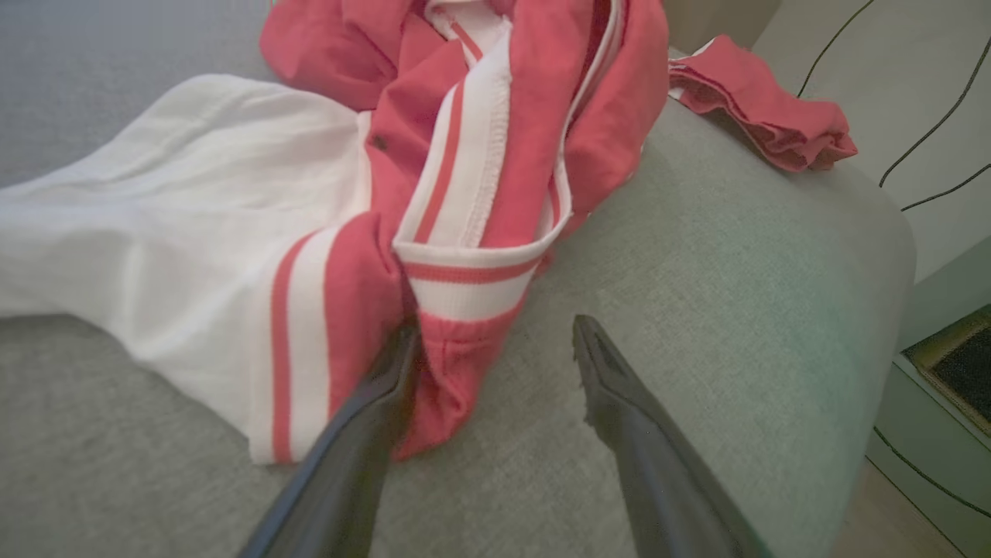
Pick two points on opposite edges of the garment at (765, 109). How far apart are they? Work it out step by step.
Real size: about 16.0 cm
Edges: (683, 58), (843, 158)
Size in the image = sqrt((843 - 683)^2 + (158 - 58)^2) = 189 px
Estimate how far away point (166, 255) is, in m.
0.097
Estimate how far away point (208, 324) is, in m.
0.091
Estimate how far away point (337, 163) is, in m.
0.135
